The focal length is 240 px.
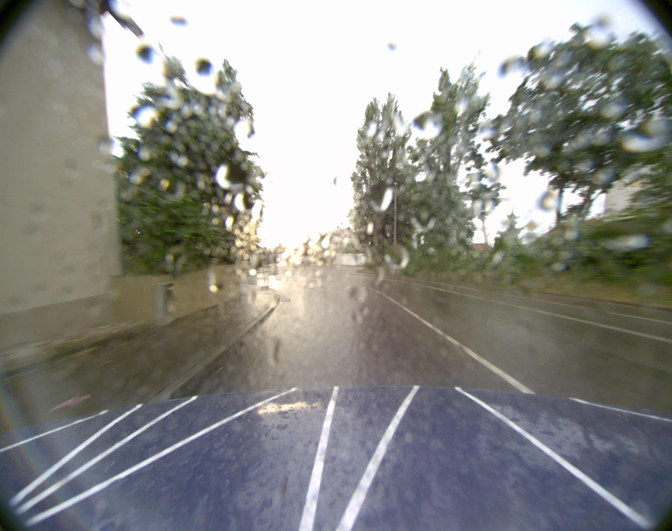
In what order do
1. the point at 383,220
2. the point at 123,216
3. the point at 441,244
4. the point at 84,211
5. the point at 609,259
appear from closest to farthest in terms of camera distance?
the point at 84,211 → the point at 123,216 → the point at 609,259 → the point at 441,244 → the point at 383,220

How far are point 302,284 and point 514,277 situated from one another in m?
14.7

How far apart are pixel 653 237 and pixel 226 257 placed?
15.1m

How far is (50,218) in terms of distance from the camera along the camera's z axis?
458cm

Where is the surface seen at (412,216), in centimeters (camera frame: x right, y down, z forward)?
(853, -589, 2685)

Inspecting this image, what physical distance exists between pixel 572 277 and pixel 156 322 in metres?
14.7

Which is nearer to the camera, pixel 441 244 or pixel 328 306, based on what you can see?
pixel 328 306

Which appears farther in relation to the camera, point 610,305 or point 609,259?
point 609,259

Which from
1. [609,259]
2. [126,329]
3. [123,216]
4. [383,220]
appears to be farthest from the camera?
[383,220]

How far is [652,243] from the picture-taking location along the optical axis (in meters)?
7.47

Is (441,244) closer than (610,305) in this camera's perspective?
No

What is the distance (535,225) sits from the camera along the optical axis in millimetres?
10554

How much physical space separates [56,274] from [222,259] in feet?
17.2

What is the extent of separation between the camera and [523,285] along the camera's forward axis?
11.1 metres

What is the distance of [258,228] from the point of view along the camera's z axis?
1231cm

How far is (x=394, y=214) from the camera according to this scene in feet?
95.0

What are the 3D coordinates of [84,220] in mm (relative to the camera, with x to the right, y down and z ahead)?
(-5593, -1046, 5229)

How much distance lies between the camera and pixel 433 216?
68.2ft

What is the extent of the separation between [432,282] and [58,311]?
16601 millimetres

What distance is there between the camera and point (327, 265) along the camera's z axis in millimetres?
54523

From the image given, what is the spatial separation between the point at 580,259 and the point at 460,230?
25.1 m

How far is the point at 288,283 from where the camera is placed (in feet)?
74.4

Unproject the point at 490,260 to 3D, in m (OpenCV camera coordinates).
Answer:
(9.26, -0.47, 14.28)
